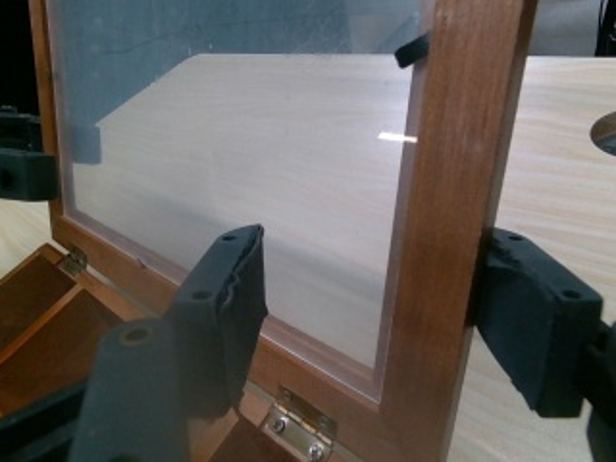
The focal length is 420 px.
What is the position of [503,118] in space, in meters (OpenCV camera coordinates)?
(0.033, -0.019, 0.069)

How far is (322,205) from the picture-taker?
0.332ft

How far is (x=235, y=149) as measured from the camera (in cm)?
13.6

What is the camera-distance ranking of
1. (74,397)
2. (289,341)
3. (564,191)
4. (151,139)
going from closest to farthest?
(74,397) → (289,341) → (151,139) → (564,191)

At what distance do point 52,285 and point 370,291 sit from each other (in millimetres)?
227

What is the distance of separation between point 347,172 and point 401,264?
25mm

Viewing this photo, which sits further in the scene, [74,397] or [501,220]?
[501,220]

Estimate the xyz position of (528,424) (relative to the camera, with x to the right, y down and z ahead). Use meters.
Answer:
(0.083, 0.073, 0.152)

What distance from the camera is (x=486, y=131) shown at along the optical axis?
0.229 feet

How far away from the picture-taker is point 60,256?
0.819 ft

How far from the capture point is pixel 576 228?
7.95 inches

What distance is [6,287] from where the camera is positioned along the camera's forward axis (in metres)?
0.249

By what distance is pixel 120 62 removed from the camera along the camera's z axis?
0.189 m

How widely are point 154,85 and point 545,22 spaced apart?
6.357 feet

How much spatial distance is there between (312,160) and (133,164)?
0.404ft

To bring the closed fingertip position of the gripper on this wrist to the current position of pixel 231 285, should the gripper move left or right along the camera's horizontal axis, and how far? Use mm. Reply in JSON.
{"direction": "left", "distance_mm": 29}

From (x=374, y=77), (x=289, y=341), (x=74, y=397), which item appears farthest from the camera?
(x=289, y=341)

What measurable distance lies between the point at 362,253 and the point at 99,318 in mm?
187

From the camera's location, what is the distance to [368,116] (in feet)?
0.292

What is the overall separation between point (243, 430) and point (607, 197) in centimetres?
20.8

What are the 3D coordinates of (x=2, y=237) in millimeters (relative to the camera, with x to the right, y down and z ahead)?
(-289, 6, 412)

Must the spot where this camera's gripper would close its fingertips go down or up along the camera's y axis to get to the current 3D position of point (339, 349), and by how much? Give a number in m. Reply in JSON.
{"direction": "down", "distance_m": 0.023}

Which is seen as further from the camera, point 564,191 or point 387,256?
point 564,191

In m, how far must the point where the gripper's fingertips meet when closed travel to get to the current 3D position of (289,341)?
0.034

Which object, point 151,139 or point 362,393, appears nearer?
point 362,393

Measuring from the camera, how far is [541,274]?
0.231ft

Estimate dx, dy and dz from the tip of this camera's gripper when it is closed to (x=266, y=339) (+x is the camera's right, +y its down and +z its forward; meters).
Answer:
(-0.028, 0.026, 0.014)
